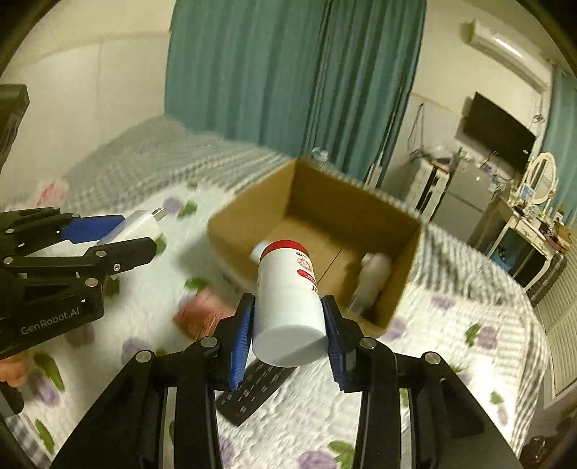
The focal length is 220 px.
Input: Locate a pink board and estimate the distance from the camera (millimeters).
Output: not in frame
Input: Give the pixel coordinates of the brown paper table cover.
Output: not found
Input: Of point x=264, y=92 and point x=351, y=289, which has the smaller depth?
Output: point x=351, y=289
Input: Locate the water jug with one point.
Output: not in frame
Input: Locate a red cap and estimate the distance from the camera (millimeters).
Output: x=285, y=244, 134 mm
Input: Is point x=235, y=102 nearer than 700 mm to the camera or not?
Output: nope
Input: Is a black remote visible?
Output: yep
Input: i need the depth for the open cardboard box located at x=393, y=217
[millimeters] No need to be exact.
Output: 295 mm
